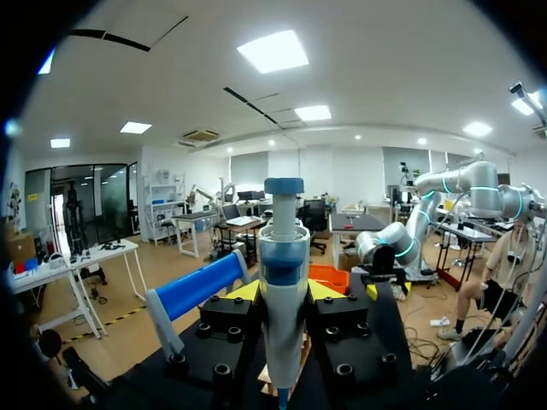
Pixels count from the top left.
Which is the far one, the point at (194, 98) or the point at (379, 209)?
The point at (379, 209)

So how far away from us is the point at (279, 170) in this picture, in m?
5.63 meters

What's the distance from my viewpoint to the point at (265, 155), in m?
5.70 meters

The point at (216, 174) is how far from the camera, in m?
5.97 meters

Distance between the point at (216, 174) and the point at (279, 170) please
(in m)
2.25 meters

Depth reading at the point at (297, 146), in m?
5.20 meters

